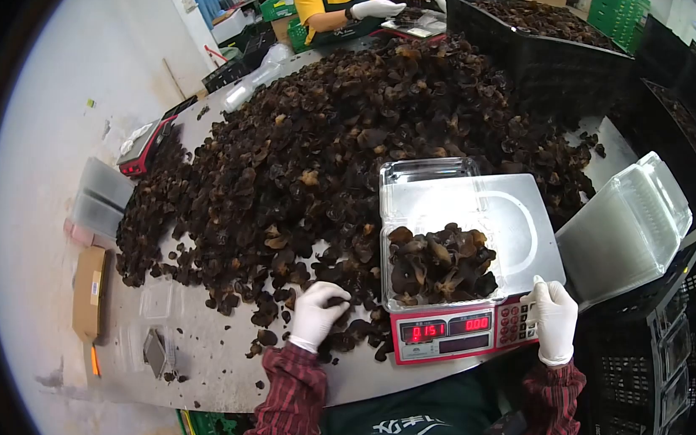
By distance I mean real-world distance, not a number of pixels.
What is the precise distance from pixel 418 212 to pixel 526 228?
7.54 inches

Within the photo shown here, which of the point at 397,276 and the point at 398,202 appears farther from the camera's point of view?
the point at 398,202

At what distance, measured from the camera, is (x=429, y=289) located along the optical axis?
1.073 ft

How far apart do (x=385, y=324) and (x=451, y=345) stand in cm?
12.3

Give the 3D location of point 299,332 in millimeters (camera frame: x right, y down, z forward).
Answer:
(-79, 175, 368)

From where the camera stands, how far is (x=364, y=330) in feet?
1.418

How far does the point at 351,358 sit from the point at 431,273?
0.761 ft

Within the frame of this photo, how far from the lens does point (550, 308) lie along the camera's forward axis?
236 millimetres

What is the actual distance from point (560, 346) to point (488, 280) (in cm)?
14.3

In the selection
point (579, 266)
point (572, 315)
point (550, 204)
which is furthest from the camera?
point (550, 204)

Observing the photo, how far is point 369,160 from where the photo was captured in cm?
54.6

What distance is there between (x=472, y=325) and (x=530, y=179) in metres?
0.292

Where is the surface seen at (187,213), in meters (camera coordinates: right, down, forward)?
(-0.494, -0.019, 0.683)

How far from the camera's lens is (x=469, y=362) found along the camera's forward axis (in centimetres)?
37.4

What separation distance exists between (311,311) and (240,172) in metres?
0.366

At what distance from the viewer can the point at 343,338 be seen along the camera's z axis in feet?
1.424

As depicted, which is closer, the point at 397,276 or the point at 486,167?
the point at 397,276

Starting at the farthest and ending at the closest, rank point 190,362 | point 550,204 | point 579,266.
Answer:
point 190,362, point 550,204, point 579,266

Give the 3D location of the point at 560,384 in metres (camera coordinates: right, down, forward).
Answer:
(0.266, 0.214, 0.192)

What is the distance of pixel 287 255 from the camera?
0.524 meters

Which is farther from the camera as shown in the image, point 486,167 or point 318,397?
point 486,167

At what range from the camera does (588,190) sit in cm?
44.7

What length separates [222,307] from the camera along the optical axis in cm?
53.0
